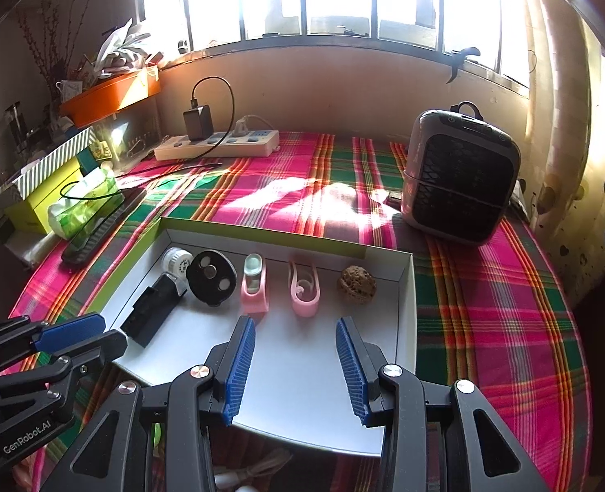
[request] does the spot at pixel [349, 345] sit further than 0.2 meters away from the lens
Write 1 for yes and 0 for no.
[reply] 0
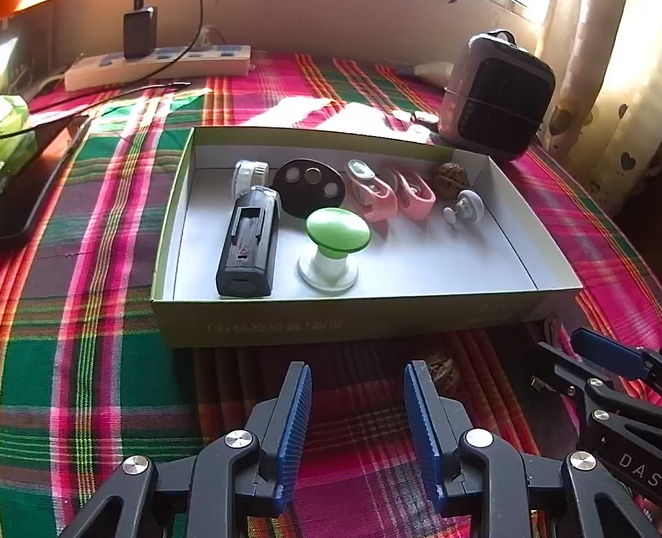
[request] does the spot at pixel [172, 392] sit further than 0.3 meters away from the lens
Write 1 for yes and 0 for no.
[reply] 0
